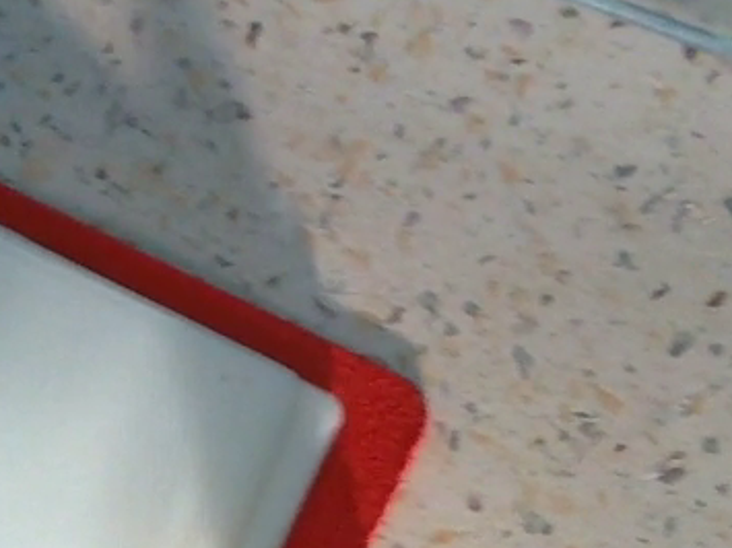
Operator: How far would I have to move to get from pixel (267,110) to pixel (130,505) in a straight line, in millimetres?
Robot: About 64 millimetres.
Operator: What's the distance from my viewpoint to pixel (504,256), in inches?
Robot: The camera is 4.5 inches from pixel (504,256).
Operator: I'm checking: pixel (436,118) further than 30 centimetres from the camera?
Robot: No
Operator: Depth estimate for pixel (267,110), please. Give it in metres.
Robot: That's 0.124 metres.
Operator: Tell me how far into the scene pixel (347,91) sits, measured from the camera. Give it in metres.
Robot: Close to 0.122 metres.
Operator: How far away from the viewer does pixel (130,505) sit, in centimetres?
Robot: Looks like 11.7 centimetres.
